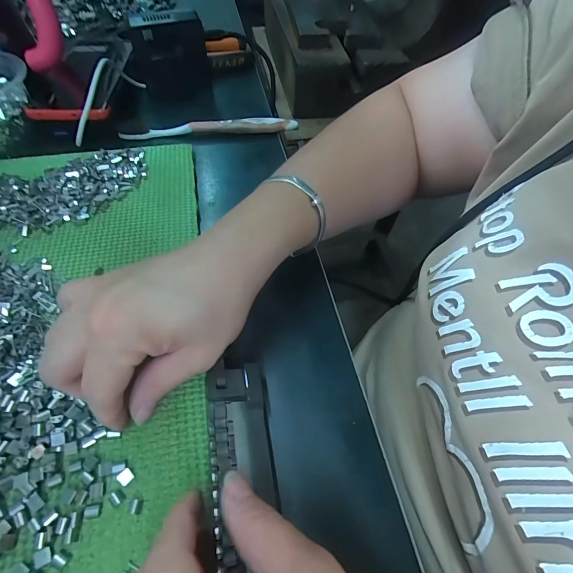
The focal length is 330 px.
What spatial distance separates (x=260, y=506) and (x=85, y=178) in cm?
29.5

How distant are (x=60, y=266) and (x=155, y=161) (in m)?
0.131

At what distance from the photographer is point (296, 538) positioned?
0.403 feet

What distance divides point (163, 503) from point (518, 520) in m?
0.153

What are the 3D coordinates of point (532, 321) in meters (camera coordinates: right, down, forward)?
(0.101, 0.014, 0.135)

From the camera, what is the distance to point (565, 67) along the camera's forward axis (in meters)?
0.167

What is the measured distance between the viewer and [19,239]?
10.05 inches

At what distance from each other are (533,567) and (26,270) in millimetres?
312

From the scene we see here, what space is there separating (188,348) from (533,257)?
0.533 feet

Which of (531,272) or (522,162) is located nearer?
(531,272)

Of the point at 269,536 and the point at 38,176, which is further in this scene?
the point at 38,176

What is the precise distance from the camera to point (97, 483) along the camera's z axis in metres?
0.165

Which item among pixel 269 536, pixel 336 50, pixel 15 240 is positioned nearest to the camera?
pixel 269 536

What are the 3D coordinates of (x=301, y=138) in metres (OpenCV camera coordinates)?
(0.017, -0.168, 0.371)

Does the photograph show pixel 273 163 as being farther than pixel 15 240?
Yes

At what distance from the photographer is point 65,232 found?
0.856 feet

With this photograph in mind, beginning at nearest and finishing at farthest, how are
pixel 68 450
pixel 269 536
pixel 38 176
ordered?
pixel 269 536 < pixel 68 450 < pixel 38 176

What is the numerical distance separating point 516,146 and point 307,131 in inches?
9.33

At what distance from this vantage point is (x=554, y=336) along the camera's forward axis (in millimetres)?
130

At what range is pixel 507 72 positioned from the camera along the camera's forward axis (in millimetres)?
192

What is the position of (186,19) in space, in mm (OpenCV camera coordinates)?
(-106, -283, 347)

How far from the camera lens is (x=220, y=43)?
401 millimetres

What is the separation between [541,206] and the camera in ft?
0.491
